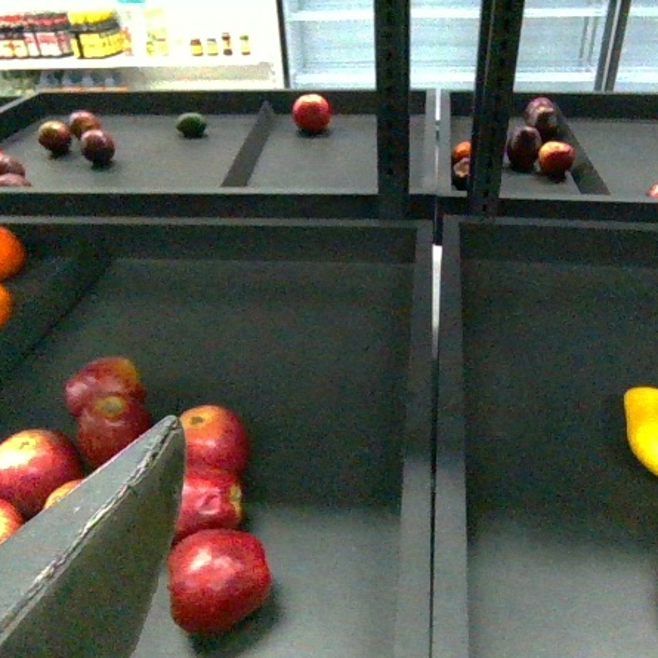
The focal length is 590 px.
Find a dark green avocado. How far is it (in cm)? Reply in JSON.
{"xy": [192, 124], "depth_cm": 148.8}
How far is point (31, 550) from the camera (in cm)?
6.8
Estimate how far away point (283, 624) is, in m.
0.468
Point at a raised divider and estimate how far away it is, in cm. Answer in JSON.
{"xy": [435, 394], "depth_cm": 66.4}
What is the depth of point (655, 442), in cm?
58.5
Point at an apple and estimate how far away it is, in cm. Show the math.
Position in the image: (311, 113)
Edge pixels: (311, 93), (311, 135)
Span in pixels = 135 - 93 = 42 px
Real span ≈ 10.1 cm
Distance = focal length × real span / span in pixels = 590 × 10.1 / 42 = 141.9 cm
